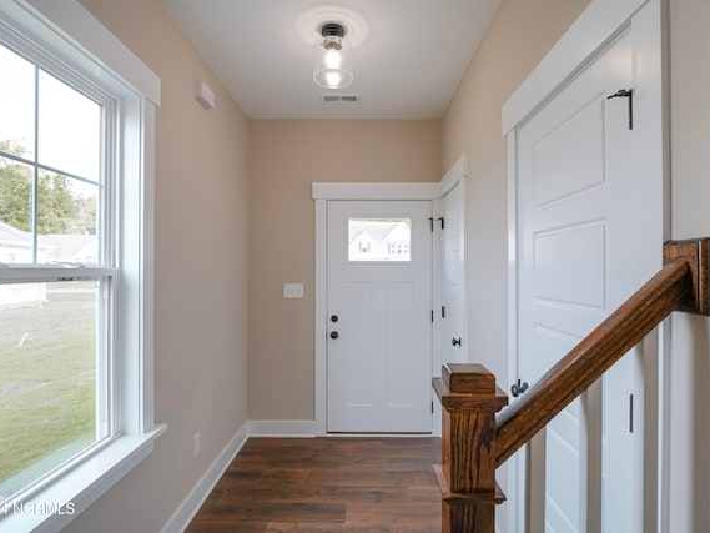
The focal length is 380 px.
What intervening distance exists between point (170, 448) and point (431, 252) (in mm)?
2250

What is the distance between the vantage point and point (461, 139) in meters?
2.54

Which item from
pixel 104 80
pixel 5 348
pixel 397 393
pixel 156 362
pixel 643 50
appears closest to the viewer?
pixel 643 50

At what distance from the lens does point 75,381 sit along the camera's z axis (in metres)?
1.47

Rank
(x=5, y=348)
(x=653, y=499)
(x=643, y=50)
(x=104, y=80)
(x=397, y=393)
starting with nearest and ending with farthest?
(x=653, y=499) → (x=643, y=50) → (x=5, y=348) → (x=104, y=80) → (x=397, y=393)

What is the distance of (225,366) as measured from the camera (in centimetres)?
271

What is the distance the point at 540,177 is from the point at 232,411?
102 inches

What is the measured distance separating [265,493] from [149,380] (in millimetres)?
1151

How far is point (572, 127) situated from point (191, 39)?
6.56 ft

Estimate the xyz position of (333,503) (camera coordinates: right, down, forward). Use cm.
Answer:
(-12, 139, 223)

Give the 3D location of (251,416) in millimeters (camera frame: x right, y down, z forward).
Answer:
(-860, 1249, 3198)

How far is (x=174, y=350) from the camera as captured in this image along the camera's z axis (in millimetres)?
1980

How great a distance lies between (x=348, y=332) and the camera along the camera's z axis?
3.20 meters

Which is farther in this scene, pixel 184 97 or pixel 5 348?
pixel 184 97

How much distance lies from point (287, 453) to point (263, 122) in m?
2.64

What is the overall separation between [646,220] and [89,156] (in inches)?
74.3

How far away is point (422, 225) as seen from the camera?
3193mm

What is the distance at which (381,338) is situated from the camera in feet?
10.5

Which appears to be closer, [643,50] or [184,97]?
[643,50]

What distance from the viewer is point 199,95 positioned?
2.22 metres

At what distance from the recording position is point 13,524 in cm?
110

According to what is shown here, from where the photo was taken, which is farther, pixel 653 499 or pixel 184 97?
pixel 184 97

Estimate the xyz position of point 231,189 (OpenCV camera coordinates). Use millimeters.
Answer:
(-910, -571, 2836)
